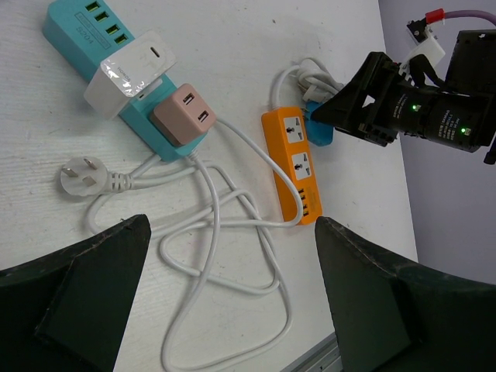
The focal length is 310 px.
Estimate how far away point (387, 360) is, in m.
0.08
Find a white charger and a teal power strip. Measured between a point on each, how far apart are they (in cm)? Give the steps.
White charger: pixel (138, 63), depth ≈ 21.0 cm
Teal power strip: pixel (83, 29), depth ≈ 24.4 cm
Gap across the image ≈ 7.1 cm
Depth gap = 24.4 − 21.0 = 3.4 cm
Total distance = √(gap across the image² + depth gap²) = √(7.1² + 3.4²) = 7.9 cm
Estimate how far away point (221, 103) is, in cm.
37.0
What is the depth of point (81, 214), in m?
0.26
